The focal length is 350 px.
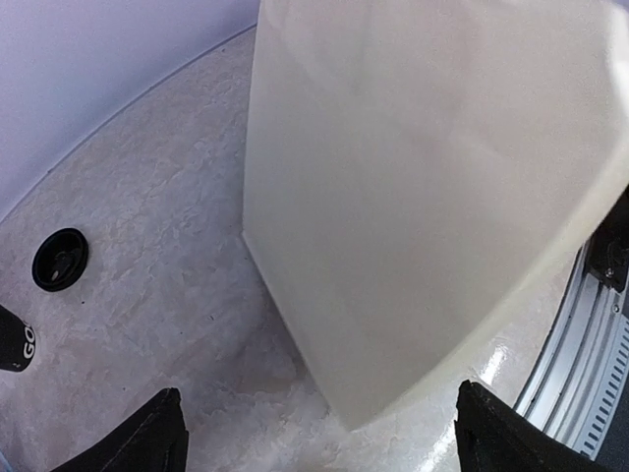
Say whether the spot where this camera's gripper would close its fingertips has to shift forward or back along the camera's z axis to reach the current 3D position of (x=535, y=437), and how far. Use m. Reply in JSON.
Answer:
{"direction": "back", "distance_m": 0.036}

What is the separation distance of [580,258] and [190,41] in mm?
746

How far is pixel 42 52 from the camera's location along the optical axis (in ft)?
1.179

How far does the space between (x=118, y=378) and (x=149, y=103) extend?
0.443 metres

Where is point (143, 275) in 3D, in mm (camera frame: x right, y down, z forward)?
(-196, 45, 364)

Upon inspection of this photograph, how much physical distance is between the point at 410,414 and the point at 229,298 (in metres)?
0.212

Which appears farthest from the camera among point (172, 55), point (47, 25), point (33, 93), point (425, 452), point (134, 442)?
point (172, 55)

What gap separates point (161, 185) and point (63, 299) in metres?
0.199

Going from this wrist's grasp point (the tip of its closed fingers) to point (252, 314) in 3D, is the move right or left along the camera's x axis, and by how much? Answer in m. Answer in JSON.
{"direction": "left", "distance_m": 0.065}

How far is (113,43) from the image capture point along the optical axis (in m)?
0.454

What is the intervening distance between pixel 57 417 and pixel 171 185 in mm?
325

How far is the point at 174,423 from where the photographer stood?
87 millimetres

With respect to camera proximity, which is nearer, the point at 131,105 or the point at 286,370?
the point at 286,370

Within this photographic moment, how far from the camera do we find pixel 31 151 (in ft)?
1.428

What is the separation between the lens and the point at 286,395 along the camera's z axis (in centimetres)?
29.8

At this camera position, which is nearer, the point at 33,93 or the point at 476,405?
the point at 476,405

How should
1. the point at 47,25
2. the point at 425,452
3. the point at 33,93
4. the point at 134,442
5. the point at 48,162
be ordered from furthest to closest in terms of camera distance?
the point at 48,162, the point at 33,93, the point at 47,25, the point at 425,452, the point at 134,442

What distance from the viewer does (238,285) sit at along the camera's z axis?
35.5 cm

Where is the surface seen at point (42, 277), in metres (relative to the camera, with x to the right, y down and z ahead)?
(-0.345, 0.052, 0.343)

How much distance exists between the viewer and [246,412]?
0.291m

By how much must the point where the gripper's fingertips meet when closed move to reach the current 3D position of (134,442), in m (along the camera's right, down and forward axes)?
(-0.044, -0.003, -0.031)

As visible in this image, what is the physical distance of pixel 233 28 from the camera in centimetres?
63.5

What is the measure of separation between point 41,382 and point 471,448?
1.450ft

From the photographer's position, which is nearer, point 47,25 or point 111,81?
point 47,25

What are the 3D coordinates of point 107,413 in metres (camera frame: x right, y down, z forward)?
(-0.217, 0.184, 0.285)

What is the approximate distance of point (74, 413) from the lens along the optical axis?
282 millimetres

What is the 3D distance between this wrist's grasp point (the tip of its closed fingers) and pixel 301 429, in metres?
0.225
